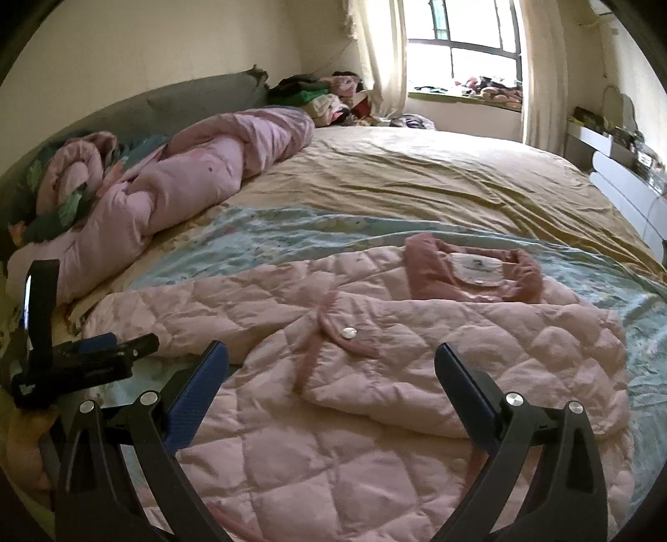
(1) how far the tan sheet at x=417, y=175 from the rolled pink duvet at x=188, y=179
Solution: The distance is about 71.1 cm.
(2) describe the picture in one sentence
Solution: A gripper view of a bedroom, with a pink quilted jacket laid out on a bed, bunched-up bedding to the left and a bright window at the back.
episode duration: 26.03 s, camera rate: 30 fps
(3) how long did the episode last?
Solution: The episode lasted 26.03 s.
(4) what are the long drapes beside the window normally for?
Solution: blocking light and giving privacy
(5) How far does the pink quilted jacket at x=417, y=355 sit from the button at x=348, y=332?
Solution: I get 8.0 cm.
